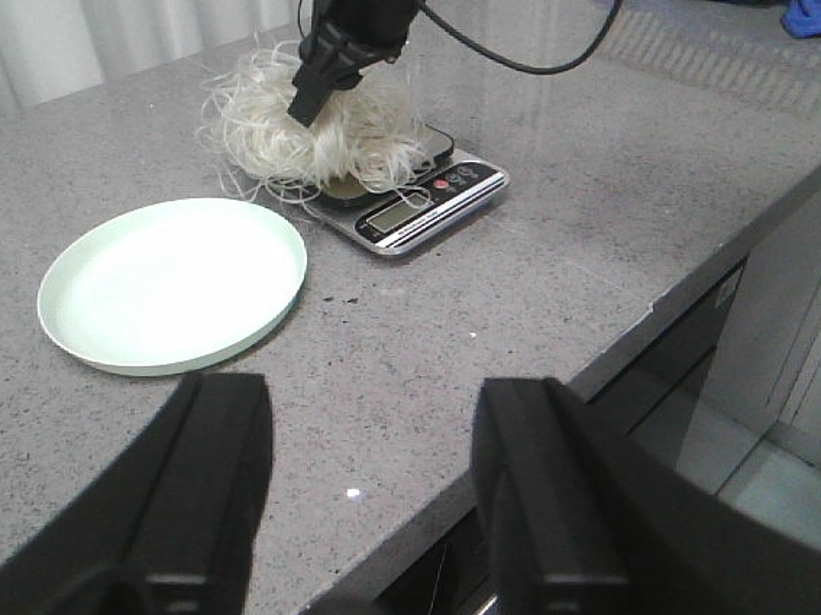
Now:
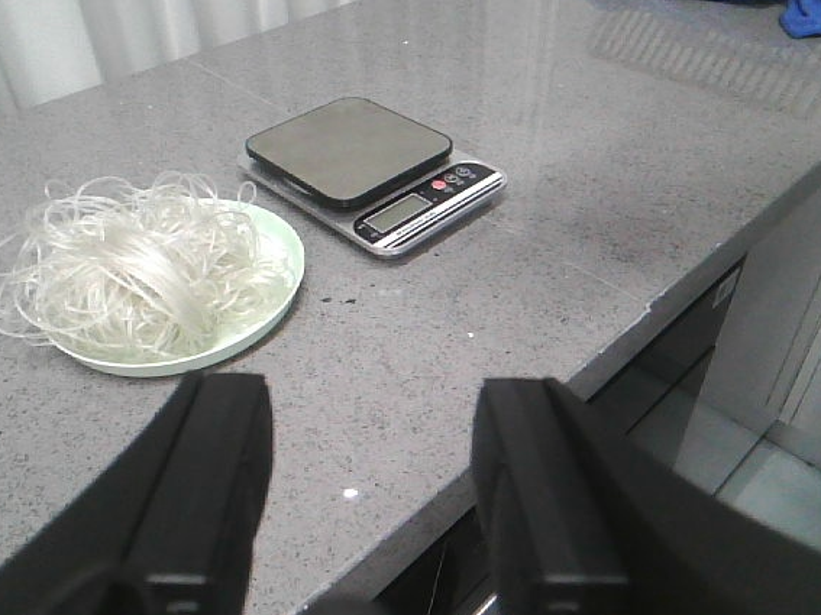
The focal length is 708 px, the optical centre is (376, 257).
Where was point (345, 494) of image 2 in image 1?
[347, 493]
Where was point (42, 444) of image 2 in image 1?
[44, 444]
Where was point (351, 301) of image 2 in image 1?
[353, 301]
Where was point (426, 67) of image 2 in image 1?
[428, 66]
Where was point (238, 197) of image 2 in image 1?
[239, 196]
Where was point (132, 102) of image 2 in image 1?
[133, 101]
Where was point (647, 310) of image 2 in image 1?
[650, 310]
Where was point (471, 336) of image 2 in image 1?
[473, 336]
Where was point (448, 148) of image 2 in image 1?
[450, 147]
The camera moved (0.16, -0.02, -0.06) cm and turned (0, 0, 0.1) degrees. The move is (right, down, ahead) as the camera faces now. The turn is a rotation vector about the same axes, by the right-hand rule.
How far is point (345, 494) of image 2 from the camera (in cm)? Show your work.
Same point in image 1: (347, 493)
Lens distortion: small
Corrected for the turn = (347, 493) rotated by (0, 0, -0.1) degrees = (347, 493)
Shift in x = 347 - 345 = 2 px, too small to triangulate
Depth ≈ 37.8 cm
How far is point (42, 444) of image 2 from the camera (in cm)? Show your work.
Same point in image 1: (44, 444)
Lens distortion: small
Corrected for the turn = (44, 444) rotated by (0, 0, -0.1) degrees = (44, 445)
Shift in x = 44 - 42 = 2 px, too small to triangulate
Depth ≈ 41.2 cm
